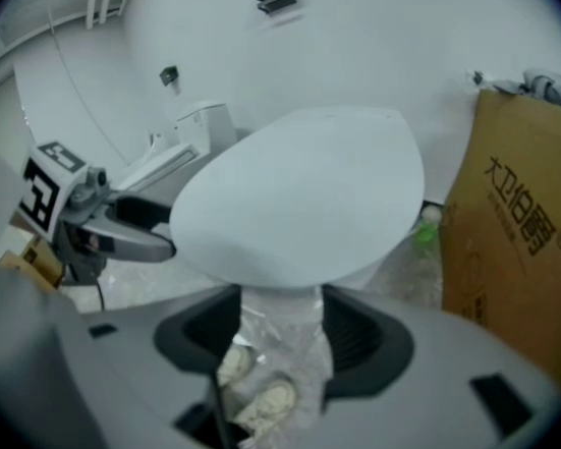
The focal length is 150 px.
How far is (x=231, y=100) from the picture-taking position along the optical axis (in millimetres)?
804

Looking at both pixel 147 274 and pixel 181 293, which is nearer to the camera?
pixel 181 293

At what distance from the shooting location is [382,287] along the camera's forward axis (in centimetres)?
49.8

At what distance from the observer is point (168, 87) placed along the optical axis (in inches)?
37.39

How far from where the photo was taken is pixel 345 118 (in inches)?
13.62

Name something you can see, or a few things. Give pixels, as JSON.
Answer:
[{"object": "lid", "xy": [304, 201]}]

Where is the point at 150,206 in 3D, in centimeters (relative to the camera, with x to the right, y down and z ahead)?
(-18.1, -2.3, 17.2)

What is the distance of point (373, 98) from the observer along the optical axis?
46.4 centimetres

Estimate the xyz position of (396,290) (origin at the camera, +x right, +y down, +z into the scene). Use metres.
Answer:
(0.433, 0.255, 0.478)

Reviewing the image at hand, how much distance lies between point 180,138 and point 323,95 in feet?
3.03

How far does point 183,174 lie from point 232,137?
36.6 cm

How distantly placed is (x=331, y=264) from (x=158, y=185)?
2.624 ft

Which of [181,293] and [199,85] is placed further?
[199,85]

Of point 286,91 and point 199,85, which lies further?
point 199,85

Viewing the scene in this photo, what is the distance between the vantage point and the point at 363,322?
0.06 m

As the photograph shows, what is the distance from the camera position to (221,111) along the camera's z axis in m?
0.68

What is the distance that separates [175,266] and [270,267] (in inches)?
34.23

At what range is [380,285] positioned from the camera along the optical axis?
1.654ft
